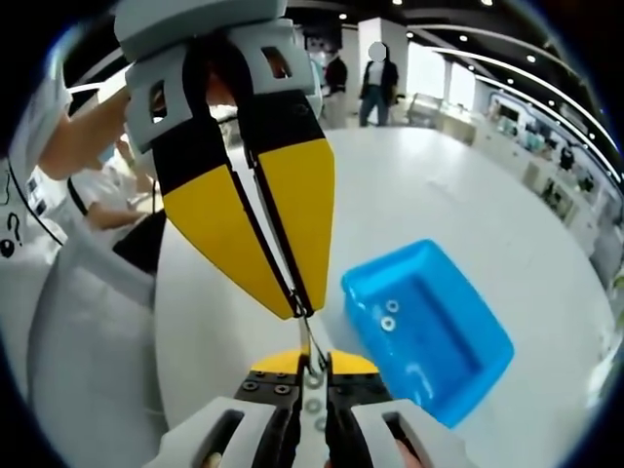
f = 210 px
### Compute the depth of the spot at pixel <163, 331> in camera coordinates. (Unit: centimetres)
19.7

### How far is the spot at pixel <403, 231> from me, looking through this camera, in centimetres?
30.3

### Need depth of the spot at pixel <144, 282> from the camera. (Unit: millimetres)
229

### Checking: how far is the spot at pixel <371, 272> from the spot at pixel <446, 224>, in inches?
8.5

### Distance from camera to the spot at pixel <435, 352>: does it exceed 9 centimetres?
Yes

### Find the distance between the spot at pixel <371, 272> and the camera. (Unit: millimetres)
202

